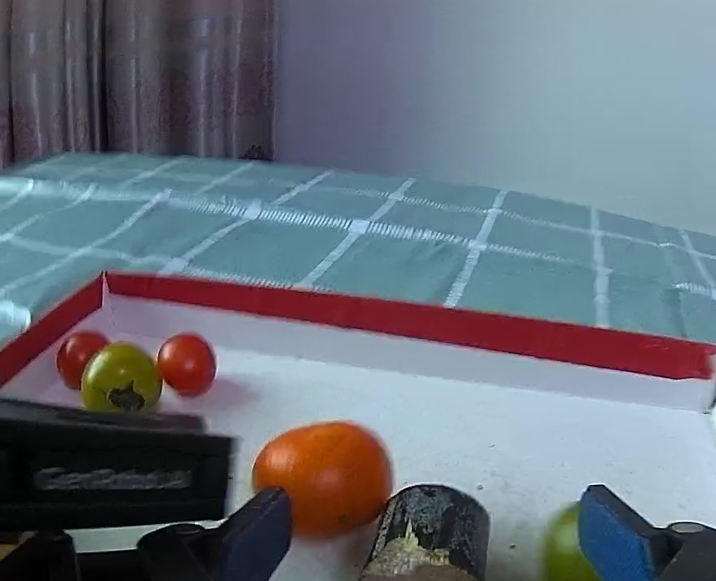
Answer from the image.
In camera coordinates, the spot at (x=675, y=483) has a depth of 8.2 inches.
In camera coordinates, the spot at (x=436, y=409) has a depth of 10.0 inches.
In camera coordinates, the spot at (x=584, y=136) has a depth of 39.4 inches.
